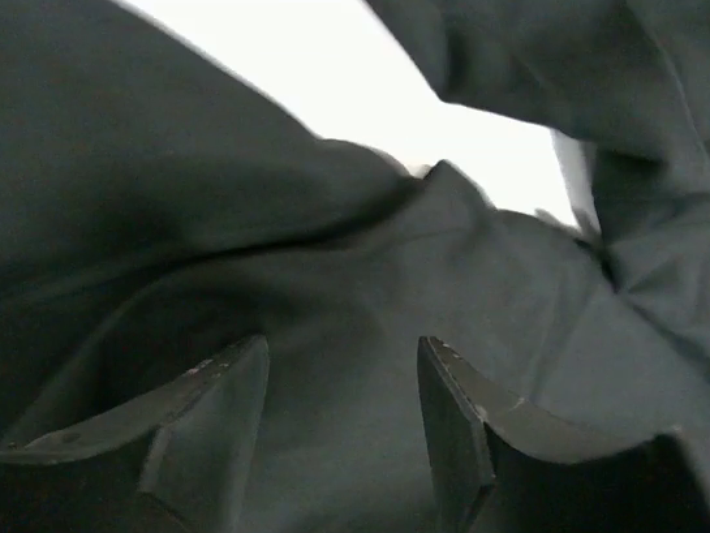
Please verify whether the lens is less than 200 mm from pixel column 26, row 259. Yes
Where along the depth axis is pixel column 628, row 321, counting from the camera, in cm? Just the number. 23.5
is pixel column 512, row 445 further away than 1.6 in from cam Yes
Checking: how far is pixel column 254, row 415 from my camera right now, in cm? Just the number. 13.9
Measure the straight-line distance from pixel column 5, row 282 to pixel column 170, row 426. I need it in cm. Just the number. 7.4
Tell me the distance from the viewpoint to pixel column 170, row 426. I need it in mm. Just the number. 81
